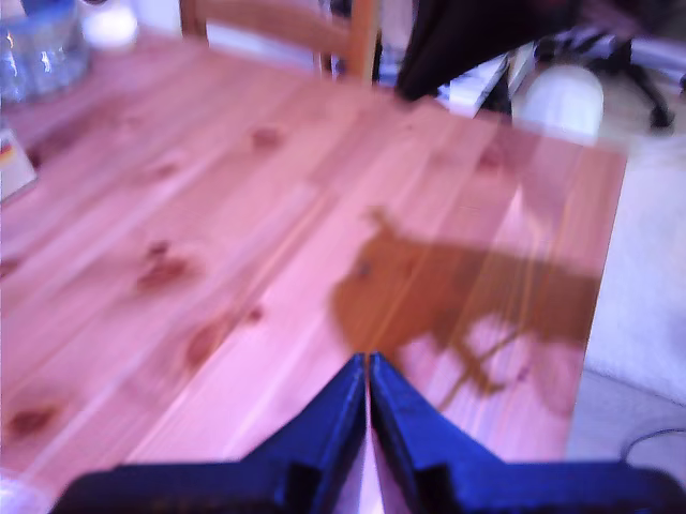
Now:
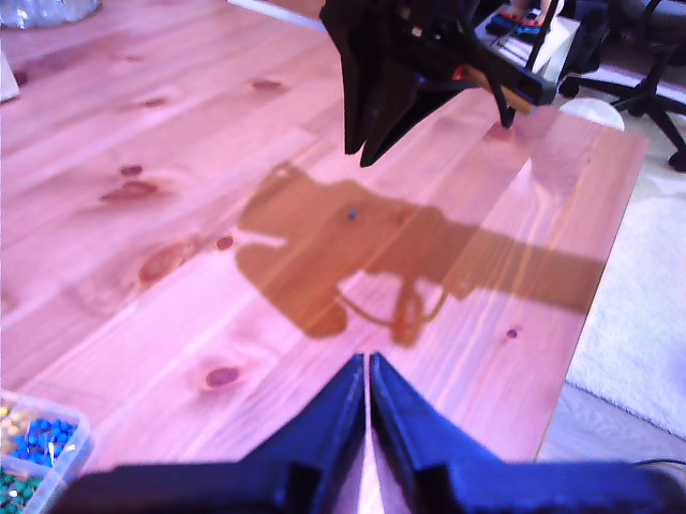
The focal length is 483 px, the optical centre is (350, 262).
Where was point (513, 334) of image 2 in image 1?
[523, 379]
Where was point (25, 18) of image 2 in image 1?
[19, 88]
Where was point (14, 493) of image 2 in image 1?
out of view
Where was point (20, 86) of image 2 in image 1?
[36, 168]
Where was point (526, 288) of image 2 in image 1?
[530, 327]
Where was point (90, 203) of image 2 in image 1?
[127, 291]
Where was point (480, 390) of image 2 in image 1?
[500, 436]
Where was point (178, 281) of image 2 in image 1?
[221, 360]
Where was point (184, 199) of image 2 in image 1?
[212, 275]
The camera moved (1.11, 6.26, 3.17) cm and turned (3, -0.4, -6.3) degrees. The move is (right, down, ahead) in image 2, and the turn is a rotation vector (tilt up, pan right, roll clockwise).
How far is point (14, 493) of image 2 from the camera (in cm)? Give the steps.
Same point in image 1: out of view, so can't triangulate
Depth by eye ≈ 19.6 cm
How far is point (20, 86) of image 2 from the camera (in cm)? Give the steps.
Same point in image 1: (36, 168)
Lens distortion: small
Corrected for the turn = (36, 168) rotated by (-3, 0.4, 6.3) degrees = (55, 161)
Disparity in y = 161 − 86 = 75 px
Pixels from centre = 161 − 262 = -101 px
Depth = (focal length × move down − pixels from centre × move ahead) ÷ disparity = (483 × 6.26 − (-101) × 3.17) ÷ 75 = (3023.58 − (-320.17)) ÷ 75 = 3343.75 ÷ 75 = 44.6 cm
